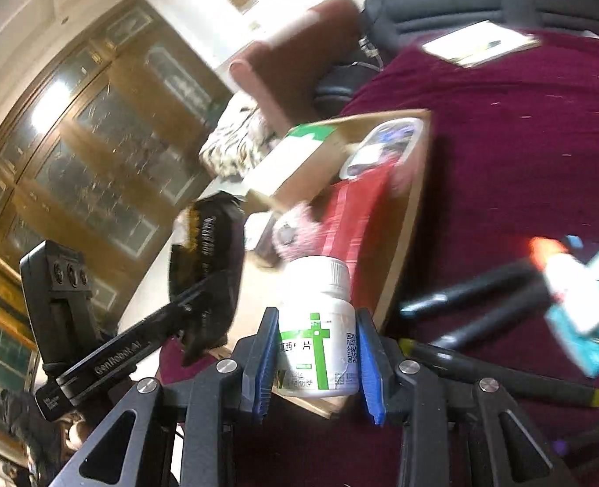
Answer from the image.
**Question:** Tell me if the white pill bottle seen at (316, 337) is farther away than the orange cap seen at (544, 250). Yes or no?
**Answer:** no

**Question:** How far away does the point at (180, 92) sit from the point where this was shot (m)?
**Answer:** roughly 2.554 m

**Question:** Camera distance of the red bag seen at (354, 214) (m)?
**Answer:** roughly 0.213 m

